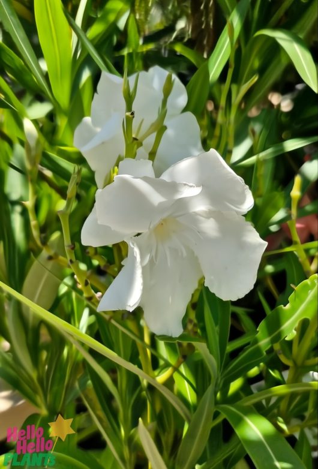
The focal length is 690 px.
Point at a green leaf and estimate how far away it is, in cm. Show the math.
Position in the image: (216, 324)
Endpoints: (207, 288), (221, 369)
Size in pixels = √((221 − 207)² + (369 − 288)²) = 82 px
Physical size ≈ 2.5 cm
Depth = focal length × physical size ÷ size in pixels = 690 × 2.5 ÷ 82 = 21.0 cm
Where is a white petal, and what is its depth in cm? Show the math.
Position in the image: (138, 201)
Endpoints: (97, 211), (200, 188)
Size in pixels = √((200 − 97)² + (211 − 188)²) = 106 px
Physical size ≈ 2.6 cm
Depth = focal length × physical size ÷ size in pixels = 690 × 2.6 ÷ 106 = 16.9 cm
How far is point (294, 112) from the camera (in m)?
0.264
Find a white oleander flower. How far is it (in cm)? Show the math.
Position in the image: (175, 235)
Endpoints: (98, 309), (243, 182)
Size in pixels = √((243 − 98)² + (309 − 182)²) = 193 px
Physical size ≈ 4.9 cm
Depth = focal length × physical size ÷ size in pixels = 690 × 4.9 ÷ 193 = 17.5 cm
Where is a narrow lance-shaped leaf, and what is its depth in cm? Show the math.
Position in the image: (276, 327)
Endpoints: (226, 381), (316, 274)
Size in pixels = √((316 − 226)² + (381 − 274)²) = 140 px
Physical size ≈ 4.2 cm
Depth = focal length × physical size ÷ size in pixels = 690 × 4.2 ÷ 140 = 20.7 cm
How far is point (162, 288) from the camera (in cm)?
17.7
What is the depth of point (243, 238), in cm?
17.6
